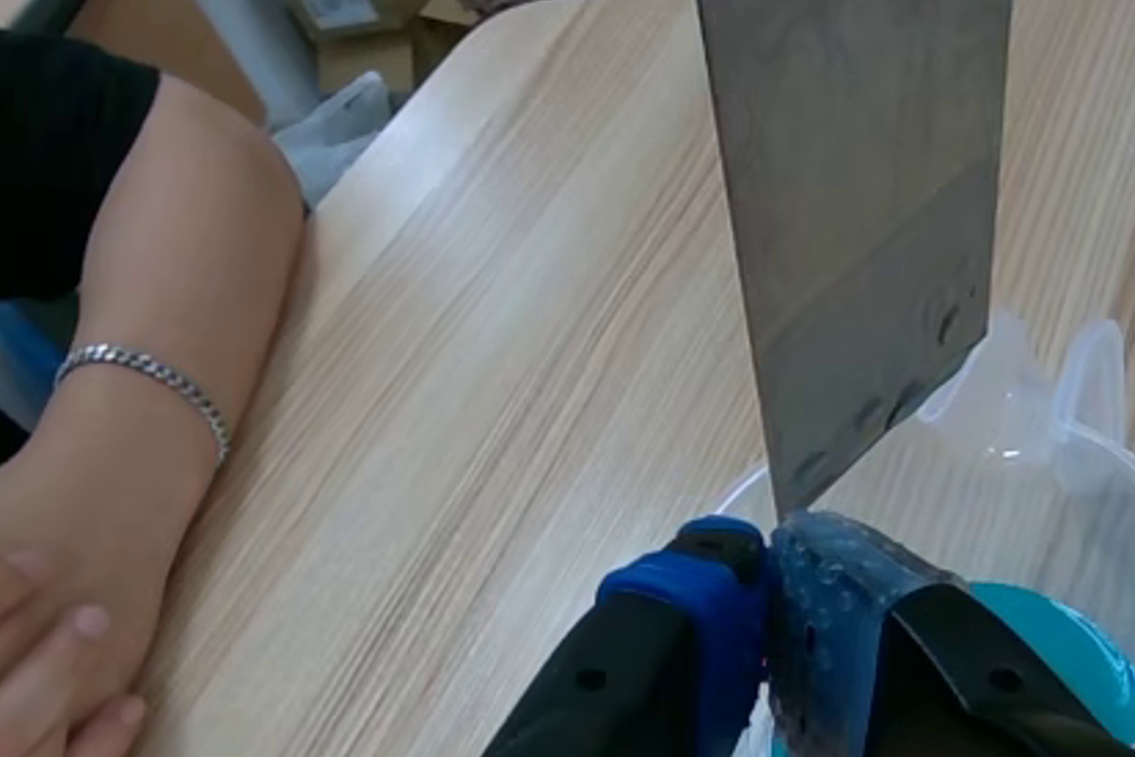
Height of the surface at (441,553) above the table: 0.0 inches.
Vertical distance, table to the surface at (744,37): 7.8 inches.
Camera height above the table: 9.5 inches.
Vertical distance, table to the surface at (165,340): 1.8 inches.
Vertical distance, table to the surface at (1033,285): 0.0 inches.
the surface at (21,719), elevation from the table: 1.9 inches.
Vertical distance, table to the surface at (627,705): 6.7 inches.
